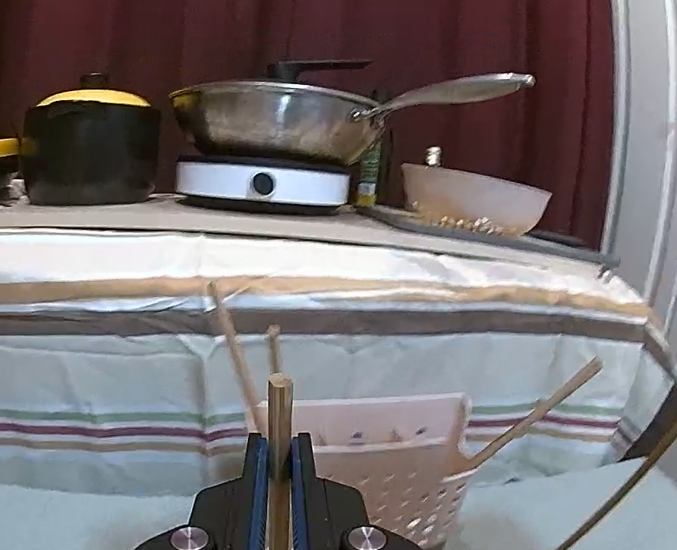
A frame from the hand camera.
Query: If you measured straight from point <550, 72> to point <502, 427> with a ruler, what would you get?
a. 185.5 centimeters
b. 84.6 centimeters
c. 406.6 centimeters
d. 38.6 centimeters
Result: b
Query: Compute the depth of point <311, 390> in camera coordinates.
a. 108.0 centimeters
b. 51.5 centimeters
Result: b
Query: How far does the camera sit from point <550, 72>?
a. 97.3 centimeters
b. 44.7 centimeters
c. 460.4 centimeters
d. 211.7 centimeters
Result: a
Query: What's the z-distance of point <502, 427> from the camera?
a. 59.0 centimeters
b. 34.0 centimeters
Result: a
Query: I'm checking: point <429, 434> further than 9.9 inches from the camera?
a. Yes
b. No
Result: a
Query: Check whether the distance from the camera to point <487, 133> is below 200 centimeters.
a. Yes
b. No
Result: a
